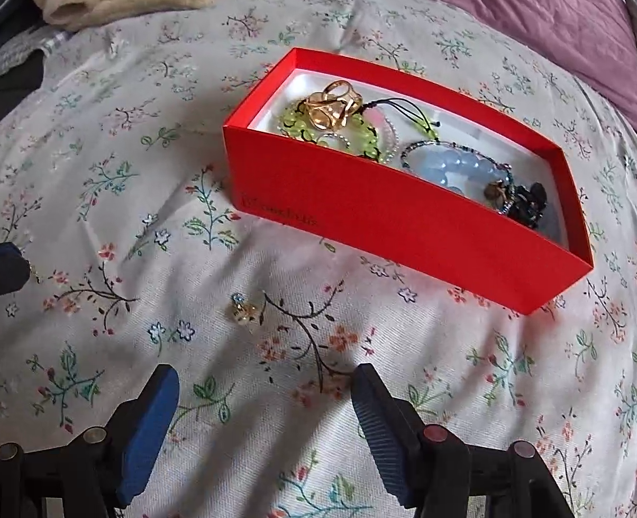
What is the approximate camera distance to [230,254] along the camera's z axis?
155mm

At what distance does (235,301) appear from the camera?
0.142m

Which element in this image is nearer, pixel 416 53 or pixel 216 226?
pixel 216 226

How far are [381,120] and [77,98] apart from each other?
34.1 cm

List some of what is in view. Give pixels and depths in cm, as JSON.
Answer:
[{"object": "red box", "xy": [400, 226], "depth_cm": 14.2}]

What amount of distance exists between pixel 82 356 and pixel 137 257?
0.057 metres

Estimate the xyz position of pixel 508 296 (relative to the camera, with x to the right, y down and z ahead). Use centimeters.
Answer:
(10.2, 1.7, 15.1)

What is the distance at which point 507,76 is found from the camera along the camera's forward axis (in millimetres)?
272

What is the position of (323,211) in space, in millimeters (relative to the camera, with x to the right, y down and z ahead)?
(3, -22, 151)

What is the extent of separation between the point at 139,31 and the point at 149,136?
300 millimetres

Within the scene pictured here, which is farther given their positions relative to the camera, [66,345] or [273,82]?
[273,82]

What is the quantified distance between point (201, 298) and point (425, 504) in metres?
0.123

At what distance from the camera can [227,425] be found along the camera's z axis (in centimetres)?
11.3

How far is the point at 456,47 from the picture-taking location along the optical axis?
0.277 metres

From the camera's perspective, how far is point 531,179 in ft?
0.523

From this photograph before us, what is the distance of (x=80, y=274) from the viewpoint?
0.136 metres

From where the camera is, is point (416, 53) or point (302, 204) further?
point (416, 53)

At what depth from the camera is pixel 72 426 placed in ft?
0.320
